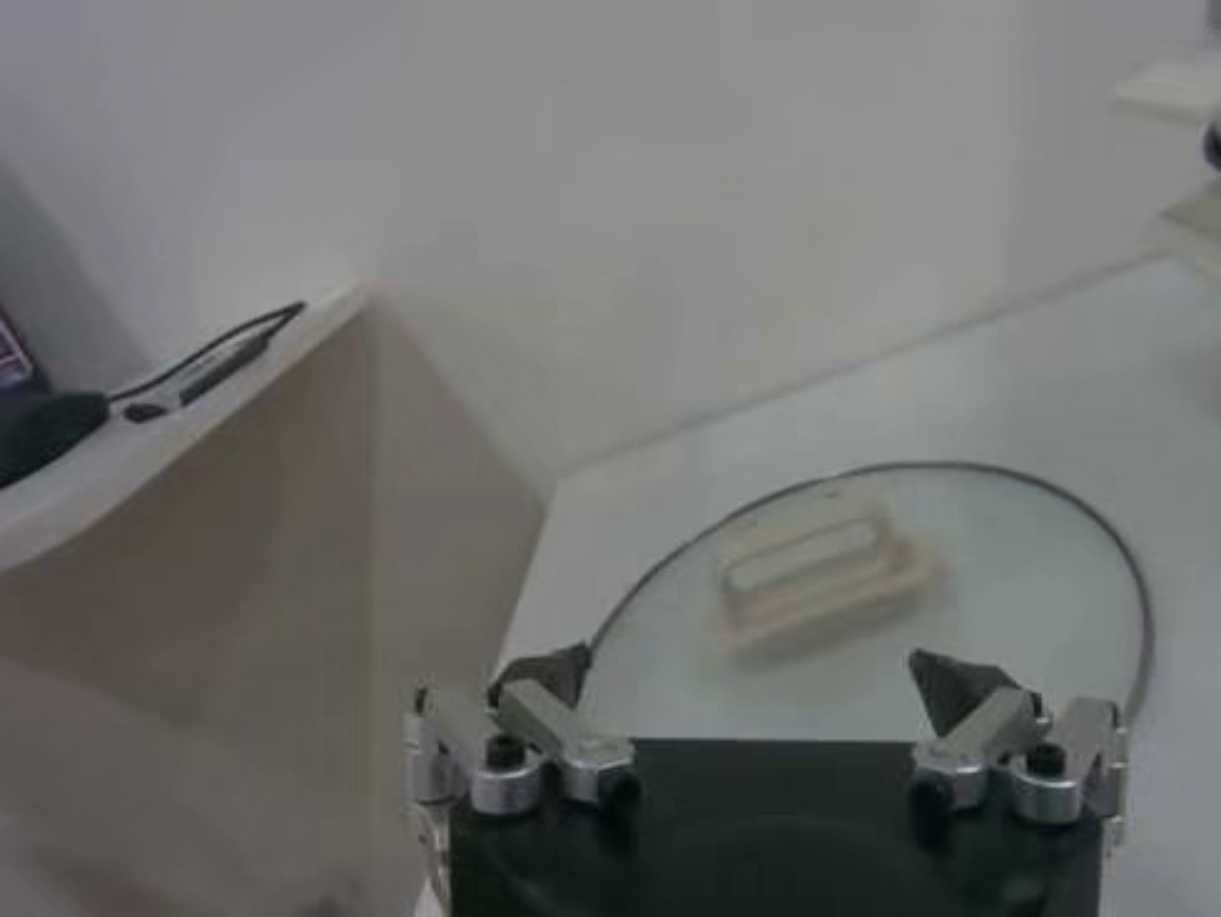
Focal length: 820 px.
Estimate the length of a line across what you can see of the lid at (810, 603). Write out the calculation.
Real size ≈ 28.1 cm
Edges: (621, 603), (1147, 603)
Apparent size = 1147 - 621 = 526 px
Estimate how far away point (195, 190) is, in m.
0.61
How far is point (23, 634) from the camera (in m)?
0.80
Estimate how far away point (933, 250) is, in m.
0.61
